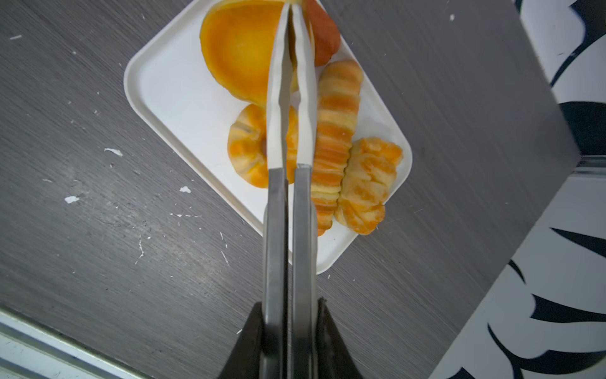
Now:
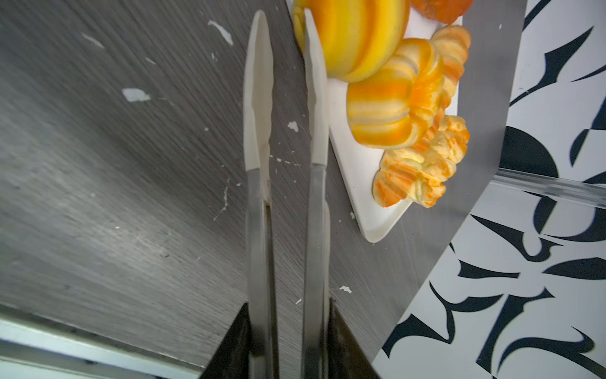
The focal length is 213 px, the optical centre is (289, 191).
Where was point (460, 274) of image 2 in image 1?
[535, 315]
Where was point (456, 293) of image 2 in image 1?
[528, 344]
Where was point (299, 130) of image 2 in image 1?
[191, 191]
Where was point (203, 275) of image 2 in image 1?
[136, 303]
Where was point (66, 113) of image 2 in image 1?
[41, 216]
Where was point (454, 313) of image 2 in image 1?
[524, 372]
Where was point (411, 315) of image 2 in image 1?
[461, 370]
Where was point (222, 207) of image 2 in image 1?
[140, 254]
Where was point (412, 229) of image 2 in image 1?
[396, 256]
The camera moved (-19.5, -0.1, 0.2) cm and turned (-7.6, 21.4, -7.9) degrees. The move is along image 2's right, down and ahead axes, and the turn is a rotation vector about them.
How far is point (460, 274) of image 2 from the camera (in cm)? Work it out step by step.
Same point in image 1: (535, 315)
Lens distortion: small, but non-square pixels can throw off triangulation
Depth ≈ 53.8 cm
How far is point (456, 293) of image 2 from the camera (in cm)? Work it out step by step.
Same point in image 1: (528, 344)
Lens distortion: small, but non-square pixels can throw off triangulation
Depth ≈ 51.8 cm
